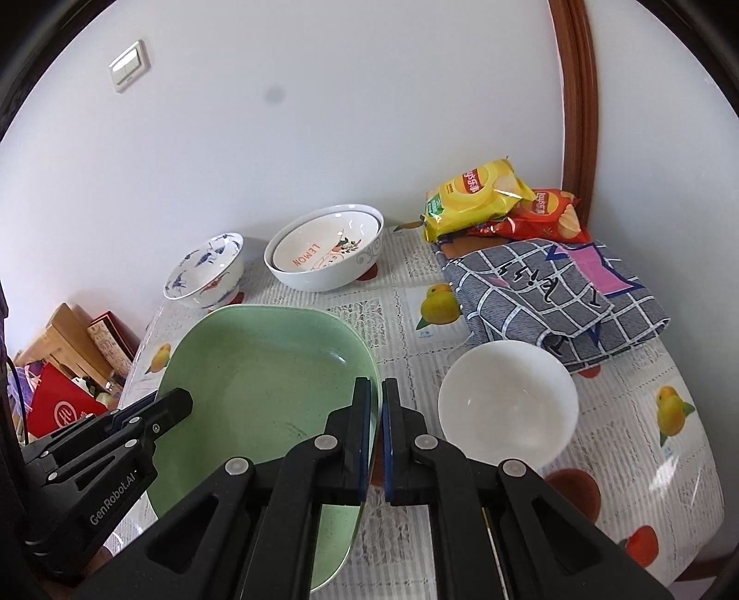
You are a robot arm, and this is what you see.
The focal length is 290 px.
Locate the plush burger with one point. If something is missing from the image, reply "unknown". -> unknown
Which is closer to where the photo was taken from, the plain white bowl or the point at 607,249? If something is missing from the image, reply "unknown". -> plain white bowl
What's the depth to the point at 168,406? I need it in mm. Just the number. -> 127
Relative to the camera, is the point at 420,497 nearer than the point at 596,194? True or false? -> true
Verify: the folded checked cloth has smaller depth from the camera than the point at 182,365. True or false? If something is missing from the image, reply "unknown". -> false
